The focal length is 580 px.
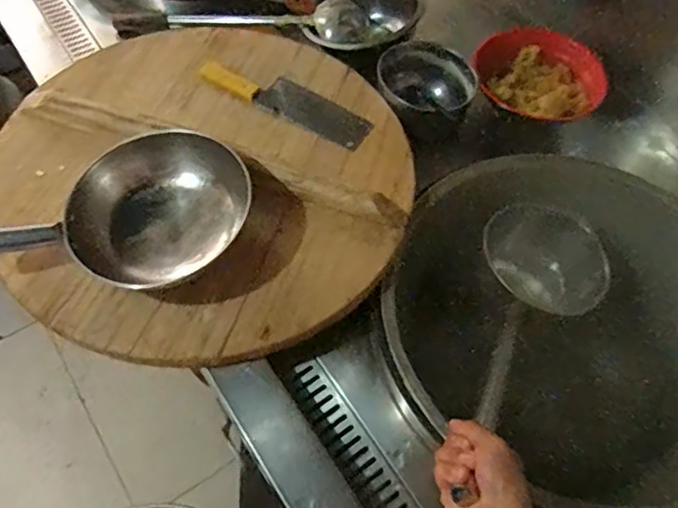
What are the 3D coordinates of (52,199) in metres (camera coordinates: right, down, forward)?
(-0.380, -0.072, 0.772)

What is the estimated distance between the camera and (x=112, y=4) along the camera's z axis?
1.162 m

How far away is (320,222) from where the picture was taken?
2.486ft

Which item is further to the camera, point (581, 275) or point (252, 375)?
point (581, 275)

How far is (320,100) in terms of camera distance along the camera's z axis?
2.917 ft

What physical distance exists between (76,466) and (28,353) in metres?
0.335

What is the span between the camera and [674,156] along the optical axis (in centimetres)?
100.6

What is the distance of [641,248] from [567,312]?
0.457 feet

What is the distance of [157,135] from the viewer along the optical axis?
0.728 m

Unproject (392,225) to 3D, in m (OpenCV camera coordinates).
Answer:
(0.071, -0.038, 0.765)

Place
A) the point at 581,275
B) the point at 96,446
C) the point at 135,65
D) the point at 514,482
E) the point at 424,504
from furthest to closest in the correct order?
the point at 96,446 > the point at 135,65 > the point at 581,275 > the point at 424,504 > the point at 514,482

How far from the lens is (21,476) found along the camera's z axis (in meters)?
1.385

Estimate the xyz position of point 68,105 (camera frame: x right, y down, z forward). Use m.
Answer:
(-0.372, -0.206, 0.799)

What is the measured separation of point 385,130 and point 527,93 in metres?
0.307

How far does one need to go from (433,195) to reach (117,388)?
1019 mm

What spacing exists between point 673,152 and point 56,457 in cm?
149.0

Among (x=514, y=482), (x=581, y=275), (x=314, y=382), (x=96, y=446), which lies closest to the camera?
(x=514, y=482)

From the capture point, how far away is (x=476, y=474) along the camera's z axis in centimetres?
49.8

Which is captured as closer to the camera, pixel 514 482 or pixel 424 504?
pixel 514 482

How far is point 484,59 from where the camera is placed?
0.983 m

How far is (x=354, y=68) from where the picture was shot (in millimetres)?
961

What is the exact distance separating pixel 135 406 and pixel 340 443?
0.935 meters

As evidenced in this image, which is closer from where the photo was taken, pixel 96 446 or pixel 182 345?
pixel 182 345
